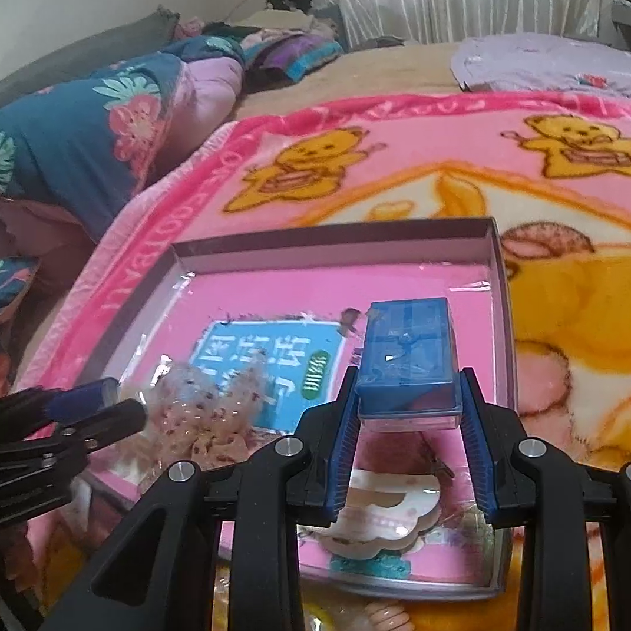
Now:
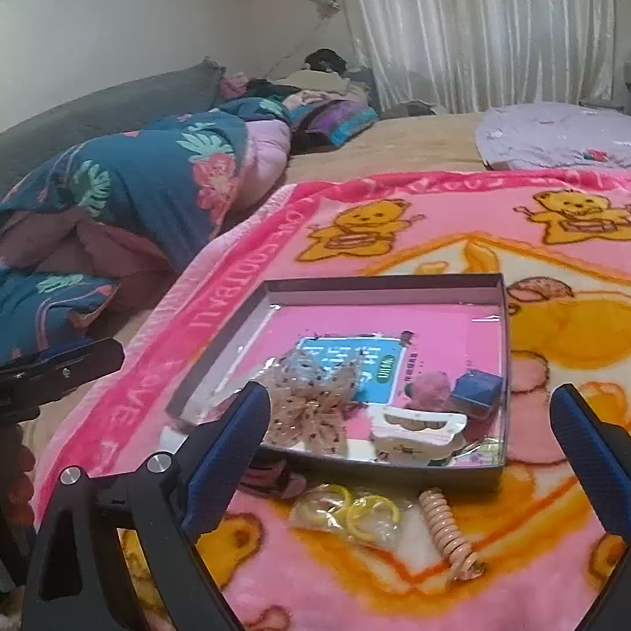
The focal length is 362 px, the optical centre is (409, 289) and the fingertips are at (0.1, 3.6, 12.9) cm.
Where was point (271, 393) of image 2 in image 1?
[154, 418]
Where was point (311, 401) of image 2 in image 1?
[202, 435]
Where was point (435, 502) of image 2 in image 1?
out of view
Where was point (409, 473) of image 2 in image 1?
[349, 587]
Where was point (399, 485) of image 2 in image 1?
[335, 586]
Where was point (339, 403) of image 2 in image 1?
[242, 429]
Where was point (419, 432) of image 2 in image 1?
[362, 512]
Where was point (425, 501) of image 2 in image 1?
[375, 619]
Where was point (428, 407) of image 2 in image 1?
[378, 464]
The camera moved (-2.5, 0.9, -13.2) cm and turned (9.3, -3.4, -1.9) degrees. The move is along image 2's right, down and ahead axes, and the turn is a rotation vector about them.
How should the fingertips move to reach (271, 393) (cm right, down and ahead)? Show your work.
Same point in image 1: (154, 418)
Lens distortion: too large to triangulate
Depth by eye: about 29.6 cm
Right of the camera: about -12.3 cm
Down from the camera: about 9.2 cm
From the fingertips = (right, down, depth) - fingertips = (-12.3, 9.2, 29.6) - (0.1, 3.6, 12.9) = (-12.4, 5.6, 16.7) cm
Would the fingertips close on that exact spot? no
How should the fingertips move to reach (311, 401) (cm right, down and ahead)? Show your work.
Same point in image 1: (202, 435)
Lens distortion: too large to triangulate
Depth by eye: about 28.8 cm
Right of the camera: about -8.3 cm
Down from the camera: about 9.5 cm
From the fingertips = (right, down, depth) - fingertips = (-8.3, 9.5, 28.8) - (0.1, 3.6, 12.9) = (-8.4, 5.9, 15.9) cm
Would the fingertips close on that exact spot? no
